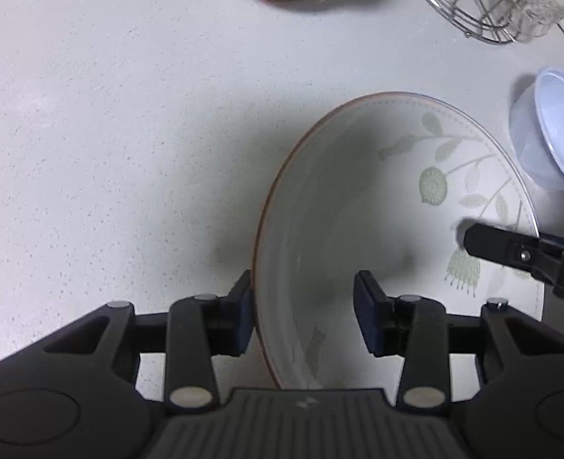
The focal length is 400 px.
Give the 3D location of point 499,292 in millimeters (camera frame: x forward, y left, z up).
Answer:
(206, -127, -40)

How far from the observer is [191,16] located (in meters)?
0.234

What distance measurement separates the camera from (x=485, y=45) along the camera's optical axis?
31.5 centimetres

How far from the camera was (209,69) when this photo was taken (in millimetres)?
232

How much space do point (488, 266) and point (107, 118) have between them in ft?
0.783

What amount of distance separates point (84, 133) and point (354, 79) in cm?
18.3

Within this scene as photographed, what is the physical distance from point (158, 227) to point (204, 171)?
0.134ft

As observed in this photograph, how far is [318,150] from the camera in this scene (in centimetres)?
17.5

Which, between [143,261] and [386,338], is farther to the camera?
[143,261]

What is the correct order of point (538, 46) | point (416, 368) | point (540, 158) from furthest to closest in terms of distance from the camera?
point (538, 46)
point (540, 158)
point (416, 368)

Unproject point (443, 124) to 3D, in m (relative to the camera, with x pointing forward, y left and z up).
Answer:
(0.191, -0.085, 0.054)

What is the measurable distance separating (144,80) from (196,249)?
0.107 metres

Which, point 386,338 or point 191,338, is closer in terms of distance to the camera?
point 191,338

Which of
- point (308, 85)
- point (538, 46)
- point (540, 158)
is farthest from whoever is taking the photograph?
point (538, 46)

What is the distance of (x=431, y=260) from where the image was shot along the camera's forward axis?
21.3 centimetres

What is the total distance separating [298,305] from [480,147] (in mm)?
130

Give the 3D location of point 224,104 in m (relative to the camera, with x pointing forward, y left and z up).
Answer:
(0.231, 0.036, 0.075)

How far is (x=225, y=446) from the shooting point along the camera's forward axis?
2.05 inches

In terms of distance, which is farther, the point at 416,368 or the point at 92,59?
the point at 92,59

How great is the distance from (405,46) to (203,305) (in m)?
0.269

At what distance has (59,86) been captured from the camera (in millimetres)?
203

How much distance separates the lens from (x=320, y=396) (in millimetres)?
64

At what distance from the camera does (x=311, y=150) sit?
172mm
